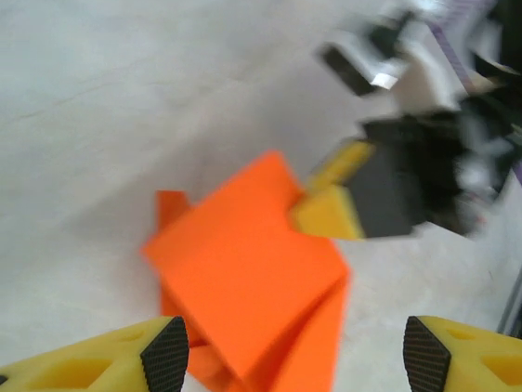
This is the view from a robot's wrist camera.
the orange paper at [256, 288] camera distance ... 20.3 cm.
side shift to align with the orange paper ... 2.0 cm to the left.
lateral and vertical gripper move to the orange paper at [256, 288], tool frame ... 2.0 cm to the left and 6.2 cm down.
